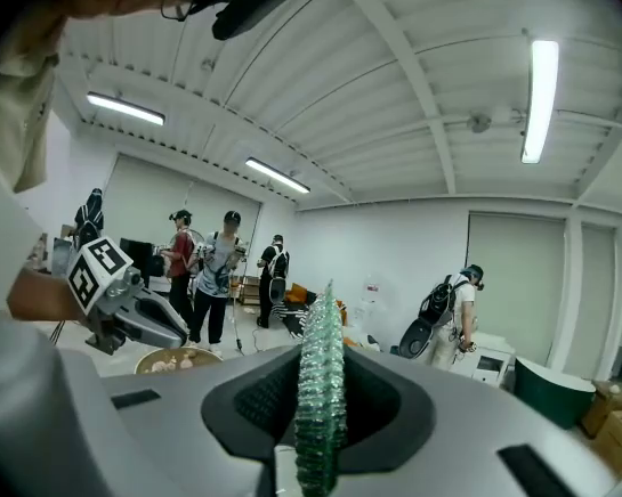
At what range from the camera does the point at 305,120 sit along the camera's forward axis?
1821mm

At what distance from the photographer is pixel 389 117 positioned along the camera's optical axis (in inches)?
57.58

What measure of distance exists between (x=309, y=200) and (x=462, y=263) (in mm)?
3714

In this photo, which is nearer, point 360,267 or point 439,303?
point 439,303

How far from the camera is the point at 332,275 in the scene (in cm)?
358.9

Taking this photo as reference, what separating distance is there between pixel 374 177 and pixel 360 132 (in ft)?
3.41

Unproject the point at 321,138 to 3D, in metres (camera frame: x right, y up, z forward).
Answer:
(0.115, 1.470, 2.095)

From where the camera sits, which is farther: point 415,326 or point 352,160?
point 352,160

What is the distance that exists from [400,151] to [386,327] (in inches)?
104.92

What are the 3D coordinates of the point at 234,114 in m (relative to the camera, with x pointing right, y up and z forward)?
(-0.987, 1.698, 1.815)

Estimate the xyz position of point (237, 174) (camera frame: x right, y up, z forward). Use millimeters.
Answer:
(-1721, 1732, 3784)

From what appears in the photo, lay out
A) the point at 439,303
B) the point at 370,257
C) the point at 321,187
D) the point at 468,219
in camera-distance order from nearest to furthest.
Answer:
the point at 439,303
the point at 468,219
the point at 370,257
the point at 321,187

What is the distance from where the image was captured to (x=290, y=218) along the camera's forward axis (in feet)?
16.15

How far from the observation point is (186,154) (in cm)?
300.1

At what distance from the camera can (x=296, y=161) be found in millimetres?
2558

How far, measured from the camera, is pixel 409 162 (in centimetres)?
205.5

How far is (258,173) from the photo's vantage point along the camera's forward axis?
11.740 ft

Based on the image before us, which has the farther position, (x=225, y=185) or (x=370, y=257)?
(x=225, y=185)

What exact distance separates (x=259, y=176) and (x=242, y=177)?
524 millimetres

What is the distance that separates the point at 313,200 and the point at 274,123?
2561mm

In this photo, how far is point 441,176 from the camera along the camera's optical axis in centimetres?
204.2

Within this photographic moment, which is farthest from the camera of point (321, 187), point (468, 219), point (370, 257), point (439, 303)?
point (321, 187)

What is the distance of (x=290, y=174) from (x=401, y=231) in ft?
7.81
